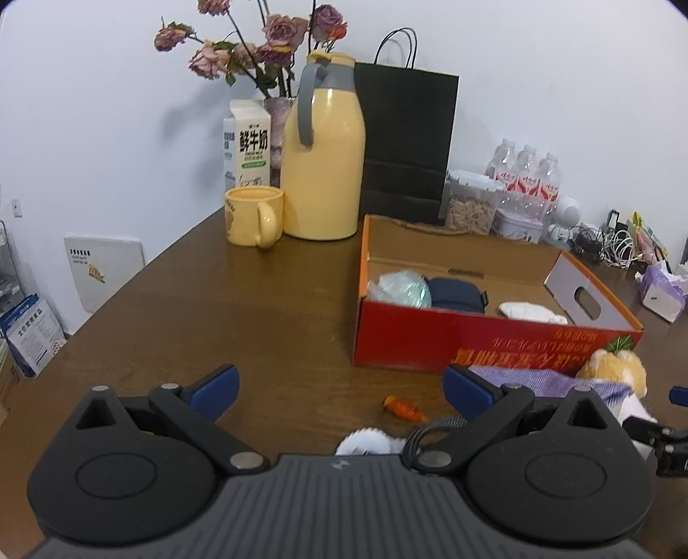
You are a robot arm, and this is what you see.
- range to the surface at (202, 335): 30 centimeters
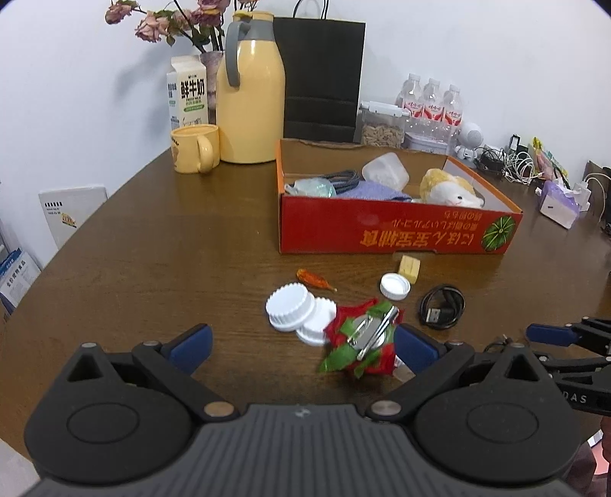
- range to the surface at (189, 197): 41 centimeters
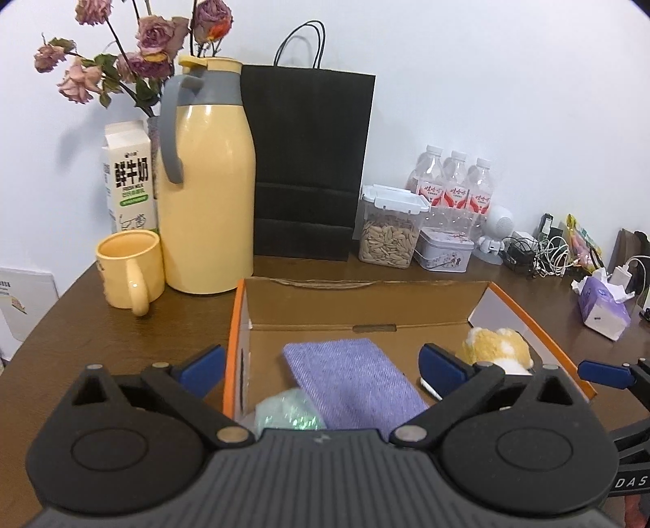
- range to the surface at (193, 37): 30 centimeters
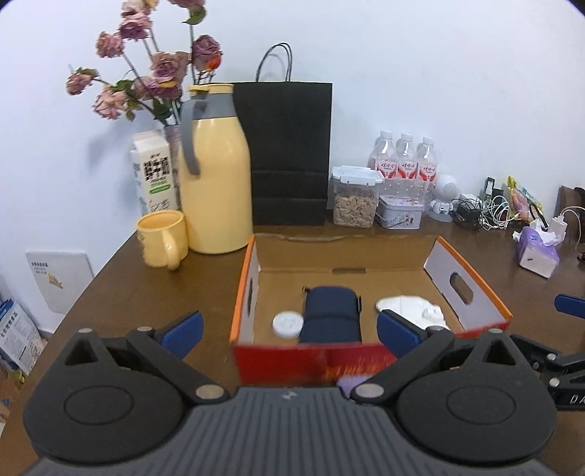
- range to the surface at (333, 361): 24 centimeters
